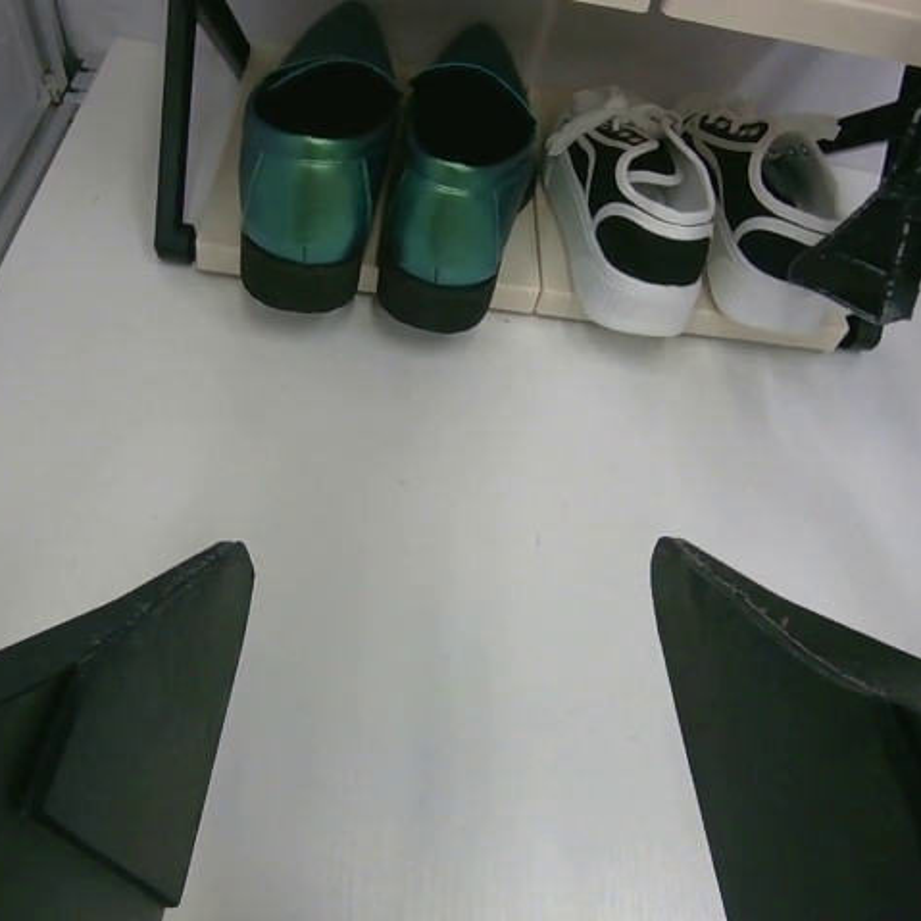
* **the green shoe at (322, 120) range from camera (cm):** 44
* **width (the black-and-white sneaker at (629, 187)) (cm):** 10
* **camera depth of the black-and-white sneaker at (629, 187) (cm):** 45
